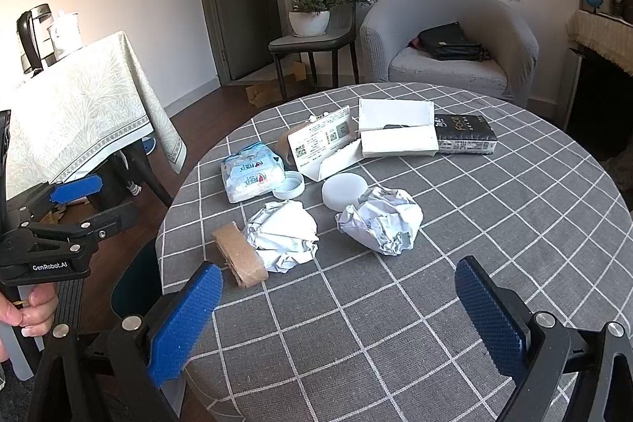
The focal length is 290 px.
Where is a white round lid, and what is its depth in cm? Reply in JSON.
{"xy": [344, 190], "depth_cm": 24.2}
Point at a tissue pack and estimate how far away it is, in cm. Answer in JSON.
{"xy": [250, 177], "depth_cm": 24.5}
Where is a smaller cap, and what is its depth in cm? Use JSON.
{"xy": [288, 184], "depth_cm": 26.6}
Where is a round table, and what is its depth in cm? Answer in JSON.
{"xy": [504, 236], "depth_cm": 19.4}
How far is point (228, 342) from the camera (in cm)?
15.0
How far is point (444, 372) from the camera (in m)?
0.12
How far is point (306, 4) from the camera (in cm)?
124.4
